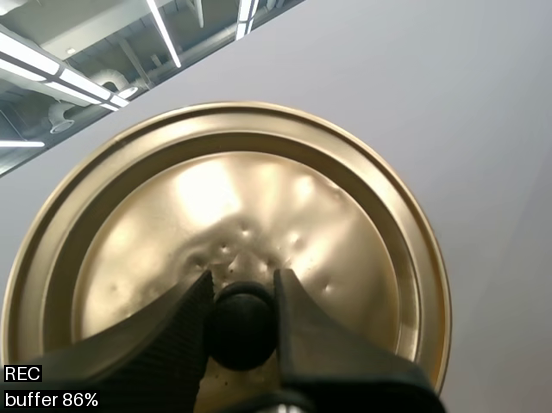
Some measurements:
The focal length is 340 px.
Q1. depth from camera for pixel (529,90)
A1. 466 mm

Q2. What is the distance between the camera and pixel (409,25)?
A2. 423 mm

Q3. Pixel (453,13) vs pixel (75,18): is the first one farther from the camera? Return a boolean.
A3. false

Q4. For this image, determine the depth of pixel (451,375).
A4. 525 mm

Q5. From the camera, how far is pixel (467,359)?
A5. 526 mm

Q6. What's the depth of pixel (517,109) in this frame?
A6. 467 mm

